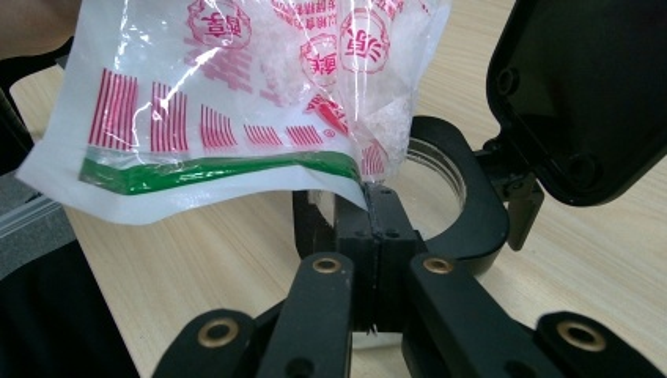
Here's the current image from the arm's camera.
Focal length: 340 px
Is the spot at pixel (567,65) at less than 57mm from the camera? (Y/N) N
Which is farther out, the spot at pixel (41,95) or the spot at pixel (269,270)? The spot at pixel (41,95)
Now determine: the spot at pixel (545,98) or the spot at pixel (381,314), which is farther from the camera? The spot at pixel (545,98)
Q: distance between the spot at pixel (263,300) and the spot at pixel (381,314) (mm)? About 126mm
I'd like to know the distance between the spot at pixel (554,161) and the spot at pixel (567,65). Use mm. About 30mm
